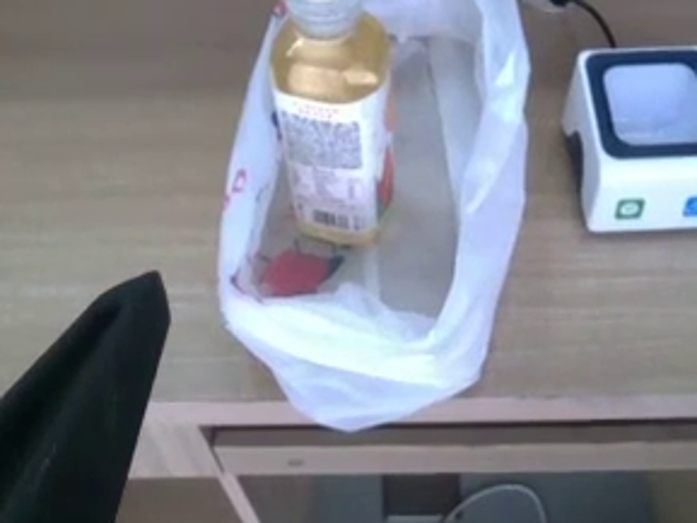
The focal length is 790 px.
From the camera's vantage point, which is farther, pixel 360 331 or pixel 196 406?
pixel 196 406

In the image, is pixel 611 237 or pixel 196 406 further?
pixel 611 237

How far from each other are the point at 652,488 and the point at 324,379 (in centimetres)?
88.7

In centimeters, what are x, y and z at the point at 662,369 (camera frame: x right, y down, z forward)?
(18.9, 6.5, 46.3)

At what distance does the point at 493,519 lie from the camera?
1128 millimetres

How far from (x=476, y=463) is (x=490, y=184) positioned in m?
0.214

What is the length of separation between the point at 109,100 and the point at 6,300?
195 mm

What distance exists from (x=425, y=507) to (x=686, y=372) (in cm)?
75.5

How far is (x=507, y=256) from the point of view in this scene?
1.457 ft

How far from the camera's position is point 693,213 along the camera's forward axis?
0.516 meters

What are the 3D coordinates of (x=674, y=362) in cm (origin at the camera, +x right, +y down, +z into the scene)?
(19.7, 6.1, 46.6)

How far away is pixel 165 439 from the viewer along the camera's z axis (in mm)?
545

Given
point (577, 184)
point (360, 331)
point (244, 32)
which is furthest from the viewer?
point (244, 32)

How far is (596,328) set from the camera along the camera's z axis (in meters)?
0.485

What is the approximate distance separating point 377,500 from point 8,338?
766mm

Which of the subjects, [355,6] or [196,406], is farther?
[196,406]

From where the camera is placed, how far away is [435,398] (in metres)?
0.435

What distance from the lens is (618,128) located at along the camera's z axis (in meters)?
0.512

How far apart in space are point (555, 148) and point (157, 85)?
1.031ft

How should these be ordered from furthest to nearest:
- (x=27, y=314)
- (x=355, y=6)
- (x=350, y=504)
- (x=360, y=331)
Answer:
1. (x=350, y=504)
2. (x=27, y=314)
3. (x=355, y=6)
4. (x=360, y=331)

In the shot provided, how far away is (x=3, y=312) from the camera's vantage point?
520 mm

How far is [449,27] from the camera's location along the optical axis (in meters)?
0.624

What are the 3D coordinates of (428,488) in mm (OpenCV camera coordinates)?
(121, 341, 1166)
